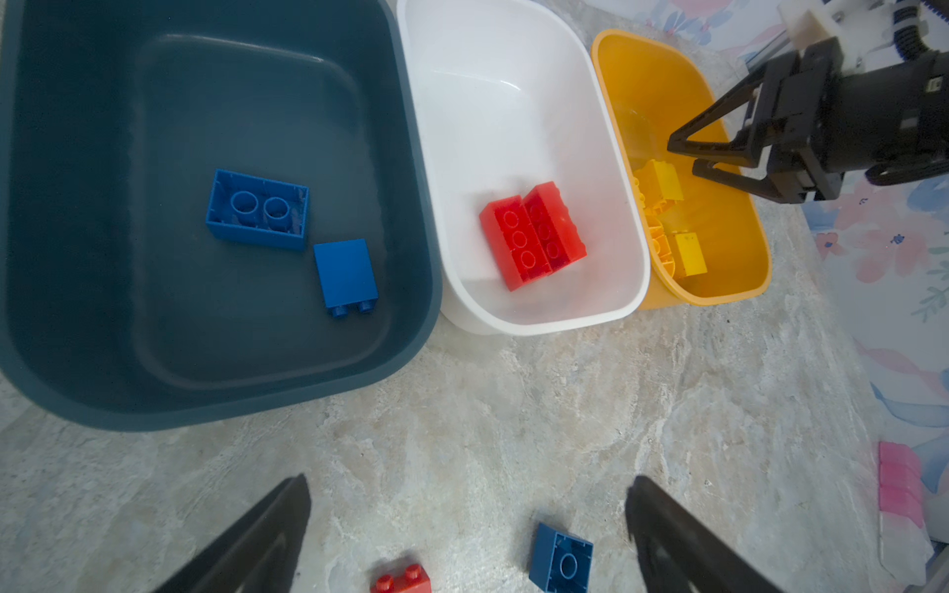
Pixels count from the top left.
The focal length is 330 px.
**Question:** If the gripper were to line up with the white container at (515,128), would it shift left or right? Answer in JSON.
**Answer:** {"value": "right"}

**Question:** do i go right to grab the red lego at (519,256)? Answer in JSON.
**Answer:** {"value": true}

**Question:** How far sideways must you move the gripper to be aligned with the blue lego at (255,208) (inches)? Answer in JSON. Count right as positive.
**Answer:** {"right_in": -4.6}

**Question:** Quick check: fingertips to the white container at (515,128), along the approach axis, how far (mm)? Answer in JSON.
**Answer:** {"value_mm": 284}

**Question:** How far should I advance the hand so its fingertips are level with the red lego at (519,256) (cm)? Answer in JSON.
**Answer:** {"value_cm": 18.0}

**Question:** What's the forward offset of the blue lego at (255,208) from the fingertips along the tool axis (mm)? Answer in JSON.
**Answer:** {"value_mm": 132}

